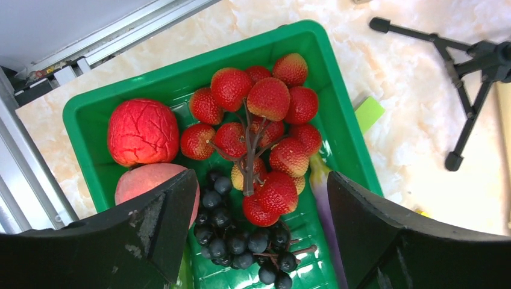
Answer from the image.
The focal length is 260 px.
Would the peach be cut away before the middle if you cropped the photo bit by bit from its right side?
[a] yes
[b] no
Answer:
b
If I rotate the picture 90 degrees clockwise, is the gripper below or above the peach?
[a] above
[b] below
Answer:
b
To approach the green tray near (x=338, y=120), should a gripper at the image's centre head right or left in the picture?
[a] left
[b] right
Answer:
b
